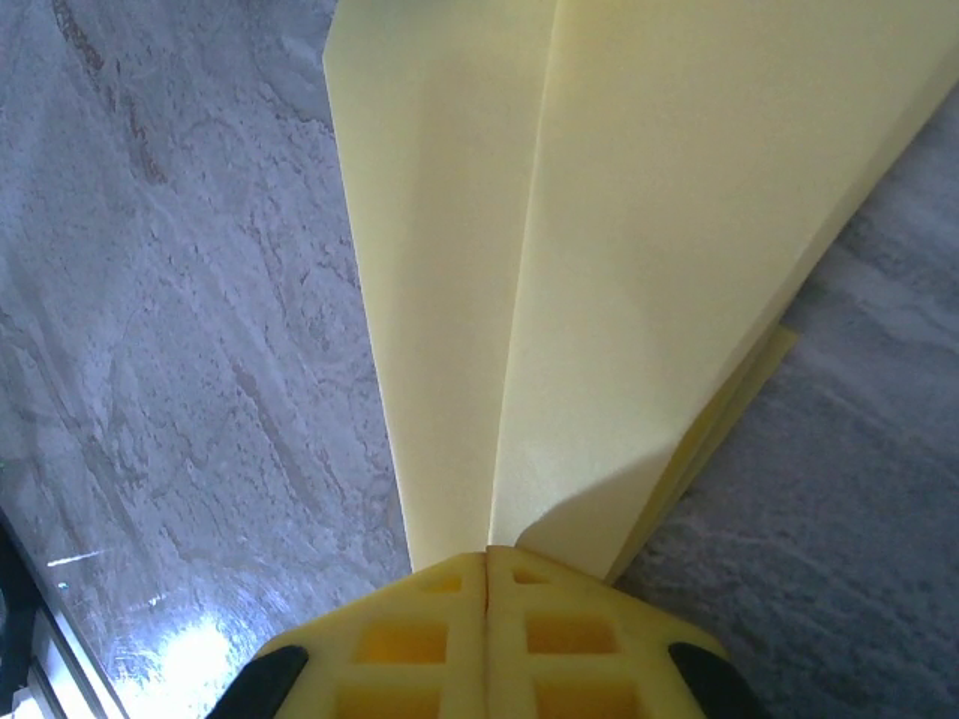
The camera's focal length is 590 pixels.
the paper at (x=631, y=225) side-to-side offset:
right 1.9 centimeters
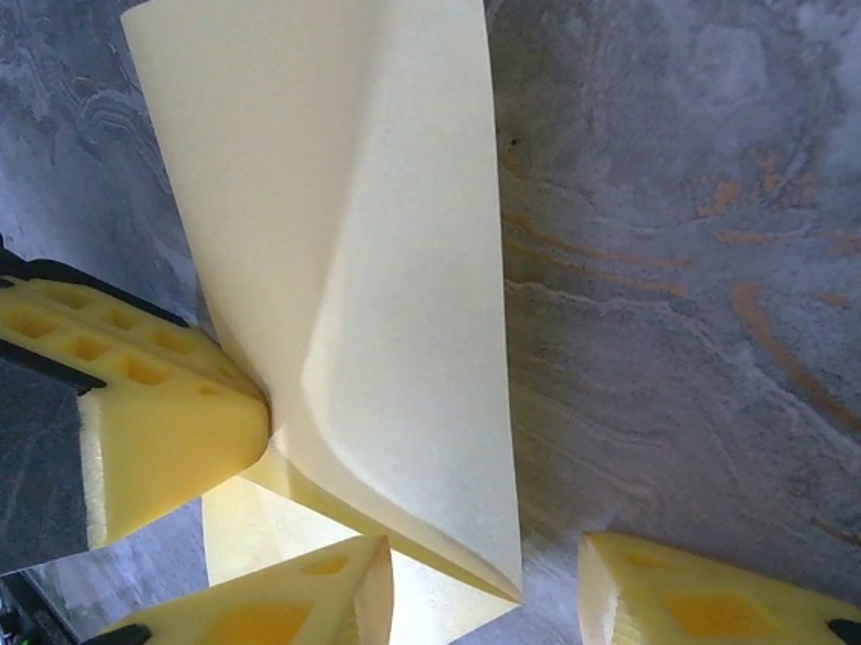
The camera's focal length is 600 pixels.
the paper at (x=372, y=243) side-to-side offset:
left 2.0 centimeters
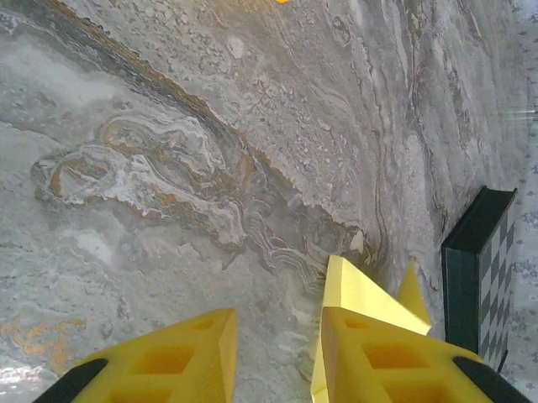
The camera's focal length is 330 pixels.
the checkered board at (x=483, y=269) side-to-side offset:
right 26.3 centimeters
